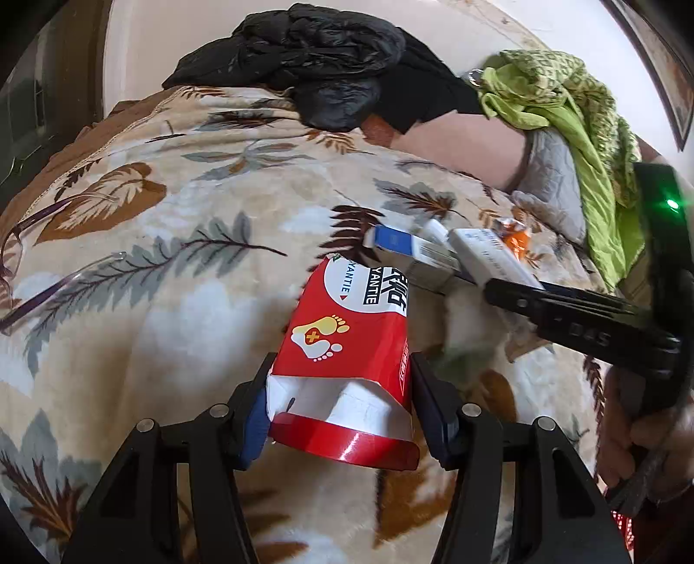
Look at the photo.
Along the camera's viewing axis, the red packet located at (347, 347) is 9.6 centimetres out.
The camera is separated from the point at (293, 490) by 10.7 centimetres.
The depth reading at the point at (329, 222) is 25.7 centimetres.
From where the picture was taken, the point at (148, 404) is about 10.6 centimetres away.
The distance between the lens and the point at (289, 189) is 24.3 centimetres.
